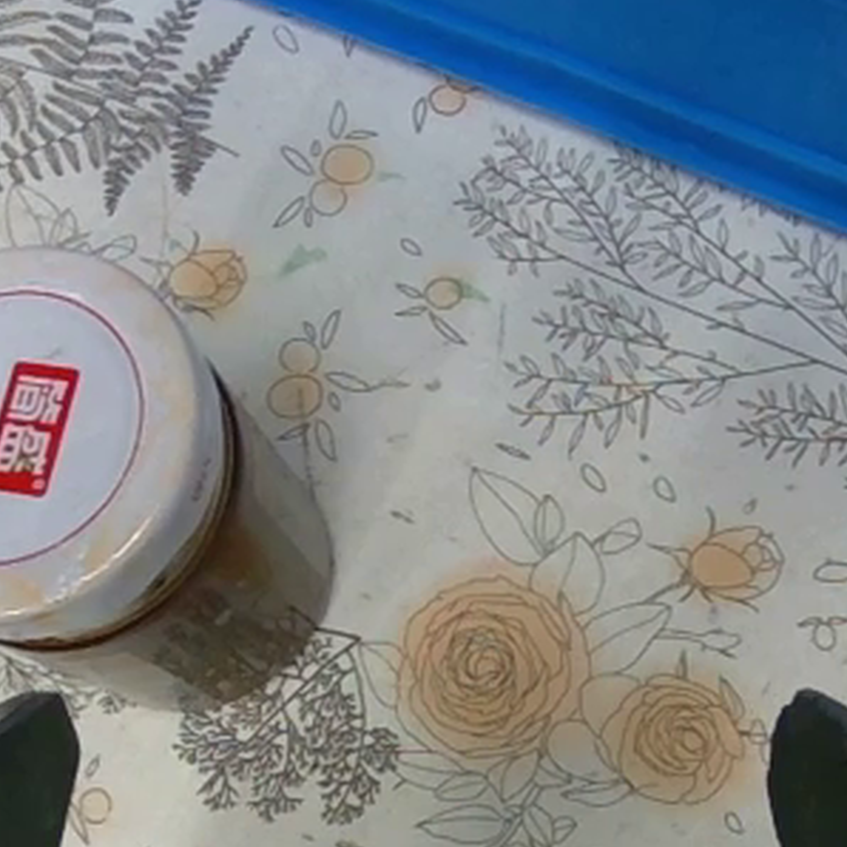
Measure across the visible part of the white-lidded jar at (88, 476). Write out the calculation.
Physical size: about 5.6 cm
Opposite edges: (18, 646), (161, 302)
Size in pixels = sqrt((161 - 18)^2 + (646 - 302)^2) = 373 px
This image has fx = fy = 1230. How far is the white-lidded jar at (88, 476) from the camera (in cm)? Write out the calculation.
Distance from the camera = focal length * physical size / size in pixels = 1230 * 5.6 / 373 = 18.5 cm
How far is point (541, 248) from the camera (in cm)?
28.6
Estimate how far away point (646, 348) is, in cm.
27.6
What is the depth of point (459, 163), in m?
0.295
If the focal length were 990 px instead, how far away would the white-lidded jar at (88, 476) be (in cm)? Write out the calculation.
Distance from the camera = focal length * physical size / size in pixels = 990 * 5.6 / 373 = 14.9 cm
